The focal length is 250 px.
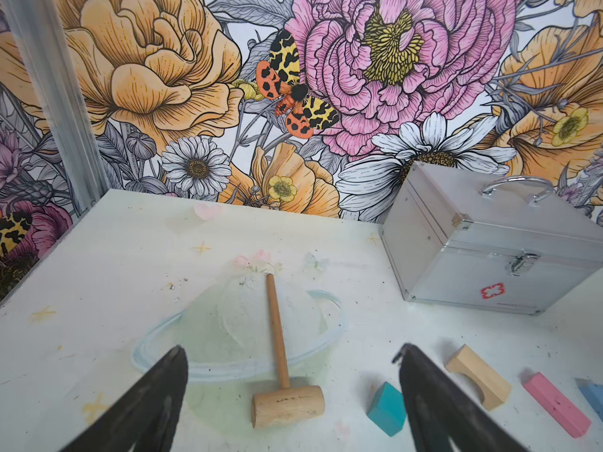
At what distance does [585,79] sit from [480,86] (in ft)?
0.578

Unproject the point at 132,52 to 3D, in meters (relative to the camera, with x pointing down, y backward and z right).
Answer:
(-0.243, -0.366, -0.254)

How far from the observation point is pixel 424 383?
8.1 centimetres

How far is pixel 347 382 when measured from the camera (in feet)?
1.030

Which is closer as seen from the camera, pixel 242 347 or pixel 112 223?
pixel 242 347

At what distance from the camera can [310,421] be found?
277mm

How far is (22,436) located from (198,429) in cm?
14.9

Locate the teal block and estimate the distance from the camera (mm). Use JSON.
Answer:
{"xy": [386, 409], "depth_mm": 273}

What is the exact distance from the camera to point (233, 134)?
0.447m

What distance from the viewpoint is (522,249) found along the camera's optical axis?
35.5 cm

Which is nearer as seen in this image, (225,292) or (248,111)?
(225,292)

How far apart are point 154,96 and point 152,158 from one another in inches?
4.26

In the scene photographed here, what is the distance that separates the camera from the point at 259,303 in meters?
0.366

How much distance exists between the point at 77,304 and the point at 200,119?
30.7cm

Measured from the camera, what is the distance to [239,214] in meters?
0.501

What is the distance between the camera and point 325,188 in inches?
20.61

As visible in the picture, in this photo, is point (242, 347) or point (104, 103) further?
point (104, 103)

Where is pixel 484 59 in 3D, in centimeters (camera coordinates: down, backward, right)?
(-24.5, -39.9, 28.8)
